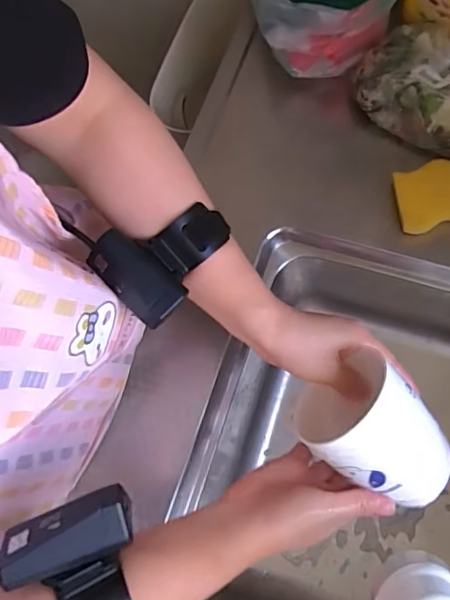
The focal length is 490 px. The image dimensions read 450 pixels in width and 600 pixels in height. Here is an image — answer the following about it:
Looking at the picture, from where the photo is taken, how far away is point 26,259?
0.878 ft

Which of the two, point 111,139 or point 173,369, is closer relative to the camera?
point 111,139

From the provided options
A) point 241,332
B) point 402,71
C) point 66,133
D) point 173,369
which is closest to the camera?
point 66,133

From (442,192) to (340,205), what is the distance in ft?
0.708

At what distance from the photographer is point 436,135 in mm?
487

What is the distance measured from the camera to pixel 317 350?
14.65 inches

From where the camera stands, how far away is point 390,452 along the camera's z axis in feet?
1.102

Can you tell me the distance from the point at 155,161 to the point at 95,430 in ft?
0.855

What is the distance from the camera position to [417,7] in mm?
511

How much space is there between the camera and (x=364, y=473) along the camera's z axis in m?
0.346

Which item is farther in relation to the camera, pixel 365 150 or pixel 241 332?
pixel 365 150

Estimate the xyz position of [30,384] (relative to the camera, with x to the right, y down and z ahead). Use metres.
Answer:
(-0.100, 0.042, 0.302)

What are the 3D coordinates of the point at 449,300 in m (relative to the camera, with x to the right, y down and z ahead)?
(0.259, -0.004, 0.521)

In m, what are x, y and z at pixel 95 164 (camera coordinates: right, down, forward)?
(-0.081, -0.095, 0.345)

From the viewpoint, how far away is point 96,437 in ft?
1.609

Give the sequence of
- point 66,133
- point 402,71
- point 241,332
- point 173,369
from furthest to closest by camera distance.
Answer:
point 173,369
point 402,71
point 241,332
point 66,133

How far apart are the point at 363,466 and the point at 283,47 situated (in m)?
0.450

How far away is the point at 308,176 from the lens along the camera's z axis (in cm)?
69.2

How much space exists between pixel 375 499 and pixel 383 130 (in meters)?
0.396

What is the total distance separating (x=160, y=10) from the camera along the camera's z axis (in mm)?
840

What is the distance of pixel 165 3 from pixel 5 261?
29.36 inches

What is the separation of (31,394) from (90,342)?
4.7 cm

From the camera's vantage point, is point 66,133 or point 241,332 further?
point 241,332
